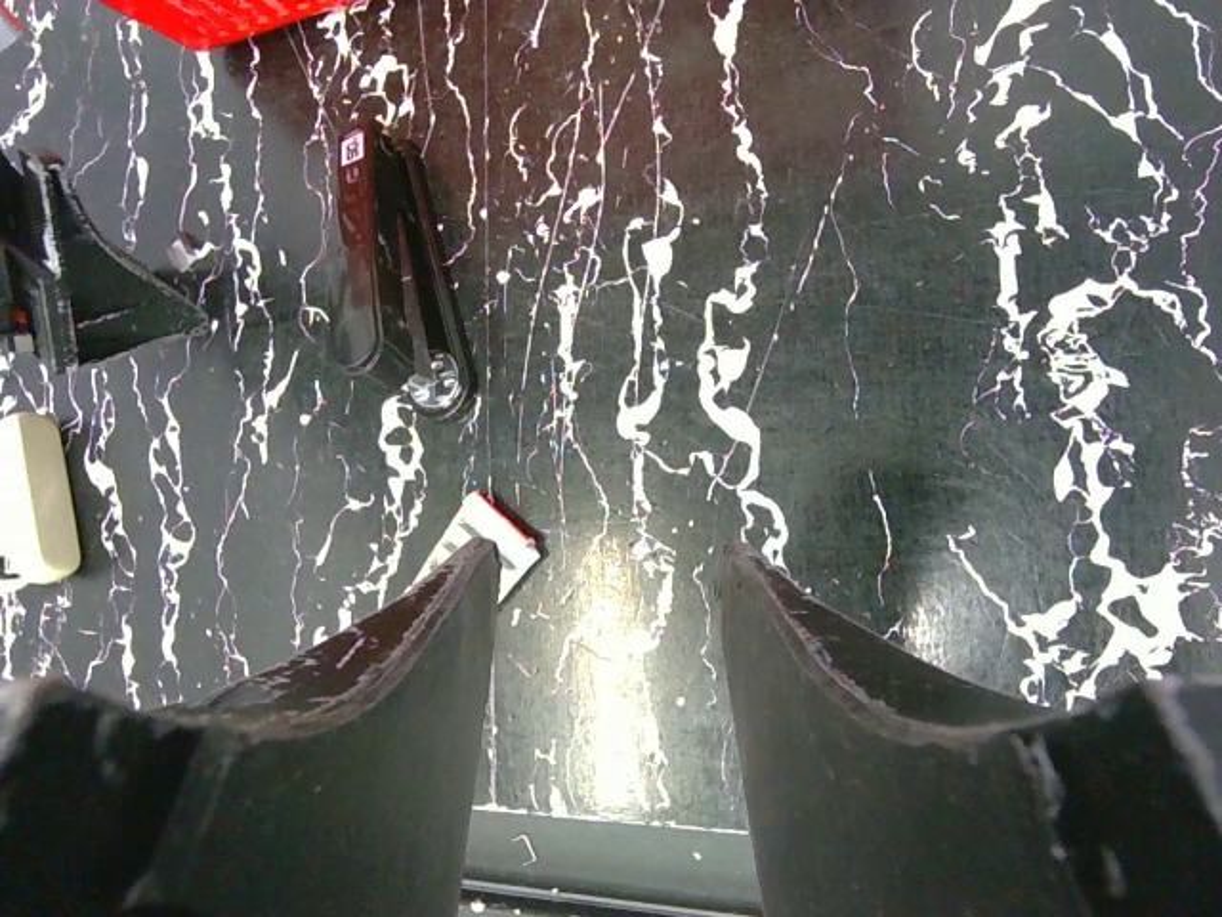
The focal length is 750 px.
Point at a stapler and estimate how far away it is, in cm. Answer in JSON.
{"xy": [396, 325], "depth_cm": 32.4}
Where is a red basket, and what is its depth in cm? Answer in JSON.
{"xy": [184, 29], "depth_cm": 41.7}
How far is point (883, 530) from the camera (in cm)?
30.3
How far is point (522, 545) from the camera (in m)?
0.346
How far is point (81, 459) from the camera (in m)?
0.461
